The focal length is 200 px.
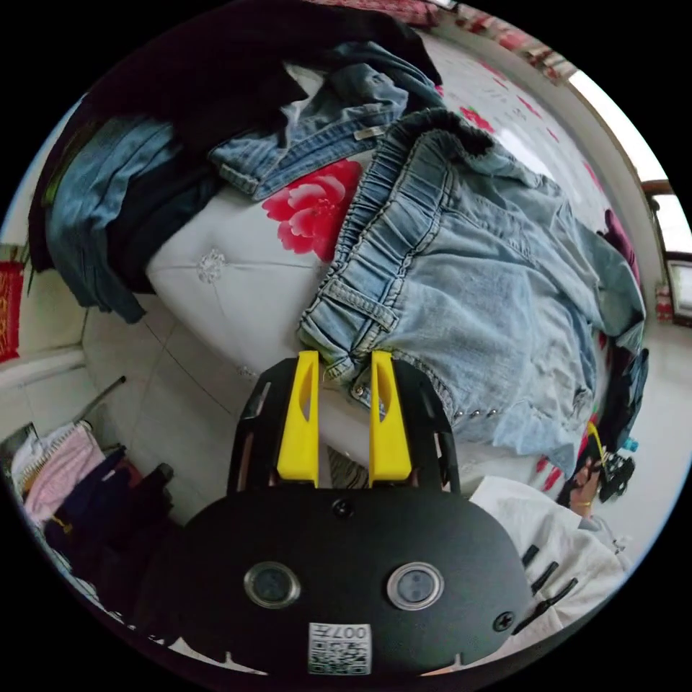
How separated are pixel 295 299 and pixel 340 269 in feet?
0.152

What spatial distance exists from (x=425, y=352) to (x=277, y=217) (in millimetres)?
179

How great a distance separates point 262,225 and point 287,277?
0.196ft

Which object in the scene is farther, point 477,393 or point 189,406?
point 189,406

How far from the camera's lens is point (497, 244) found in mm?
155

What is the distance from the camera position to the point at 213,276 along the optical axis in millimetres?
156

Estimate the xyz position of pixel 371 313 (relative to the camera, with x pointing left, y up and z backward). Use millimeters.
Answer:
(-18, 29, -153)

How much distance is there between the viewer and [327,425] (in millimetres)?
193

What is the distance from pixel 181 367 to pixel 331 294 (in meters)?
1.176

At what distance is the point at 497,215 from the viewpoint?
154 mm

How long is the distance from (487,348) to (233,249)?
0.242 m

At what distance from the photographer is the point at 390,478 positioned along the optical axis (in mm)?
61

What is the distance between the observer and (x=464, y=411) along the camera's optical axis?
162 mm

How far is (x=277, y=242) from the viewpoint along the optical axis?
0.525ft

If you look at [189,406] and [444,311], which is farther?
[189,406]

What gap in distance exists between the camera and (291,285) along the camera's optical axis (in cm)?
16.6

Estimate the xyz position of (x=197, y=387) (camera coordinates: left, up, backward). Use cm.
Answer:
(81.7, -19.0, -91.9)

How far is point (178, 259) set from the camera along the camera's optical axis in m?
0.148

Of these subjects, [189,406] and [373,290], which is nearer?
[373,290]

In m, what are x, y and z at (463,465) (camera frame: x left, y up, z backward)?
(-0.146, -0.143, -0.210)

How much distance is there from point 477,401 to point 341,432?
135 millimetres
